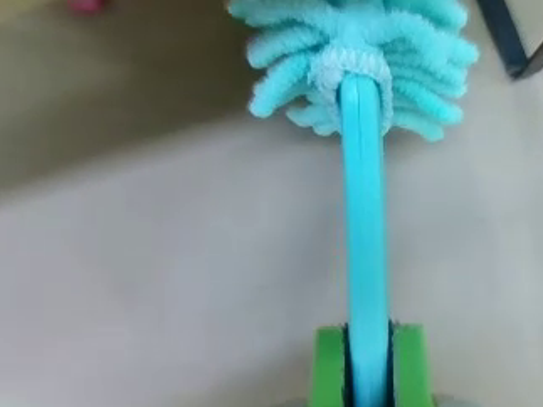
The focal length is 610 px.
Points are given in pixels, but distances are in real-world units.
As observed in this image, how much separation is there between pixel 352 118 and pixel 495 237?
0.110 m

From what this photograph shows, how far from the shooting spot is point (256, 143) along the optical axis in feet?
0.789

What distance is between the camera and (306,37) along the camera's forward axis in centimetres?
14.9

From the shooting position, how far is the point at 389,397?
12.9 centimetres

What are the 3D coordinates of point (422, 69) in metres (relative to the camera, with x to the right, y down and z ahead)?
(0.039, -0.035, 0.154)

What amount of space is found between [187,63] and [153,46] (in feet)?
0.058

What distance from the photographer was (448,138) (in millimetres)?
232

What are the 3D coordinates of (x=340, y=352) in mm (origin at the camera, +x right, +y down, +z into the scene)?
(15, 33, 133)

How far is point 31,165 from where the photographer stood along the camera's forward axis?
25.2cm

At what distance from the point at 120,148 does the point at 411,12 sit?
143 millimetres

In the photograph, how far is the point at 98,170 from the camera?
24.7 cm

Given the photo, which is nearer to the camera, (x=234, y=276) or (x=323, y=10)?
(x=323, y=10)

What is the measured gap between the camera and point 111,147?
248mm

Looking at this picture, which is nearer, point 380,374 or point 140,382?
point 380,374

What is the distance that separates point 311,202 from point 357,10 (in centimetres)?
10.0

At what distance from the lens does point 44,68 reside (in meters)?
0.259

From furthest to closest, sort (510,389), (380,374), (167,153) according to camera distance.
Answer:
(167,153)
(510,389)
(380,374)
